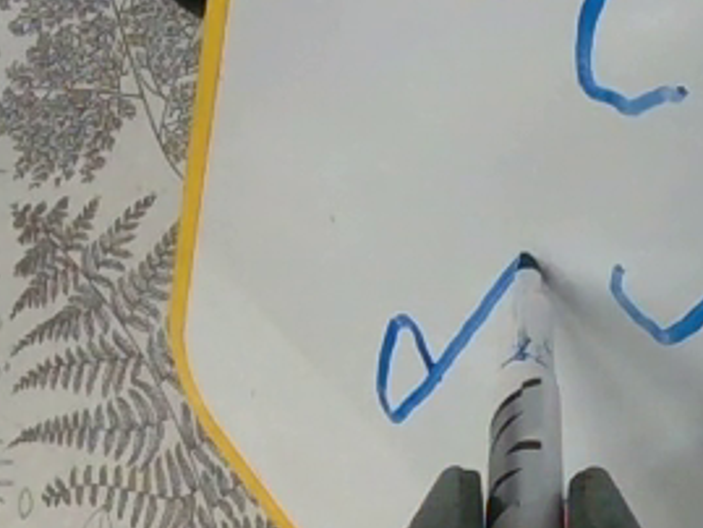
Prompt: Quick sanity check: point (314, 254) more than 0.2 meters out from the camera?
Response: Yes

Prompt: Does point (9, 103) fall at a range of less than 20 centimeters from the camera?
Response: No

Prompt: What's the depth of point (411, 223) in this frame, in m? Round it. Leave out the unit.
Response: 0.21

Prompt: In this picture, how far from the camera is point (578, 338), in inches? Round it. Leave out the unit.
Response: 7

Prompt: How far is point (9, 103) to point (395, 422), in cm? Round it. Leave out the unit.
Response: 24

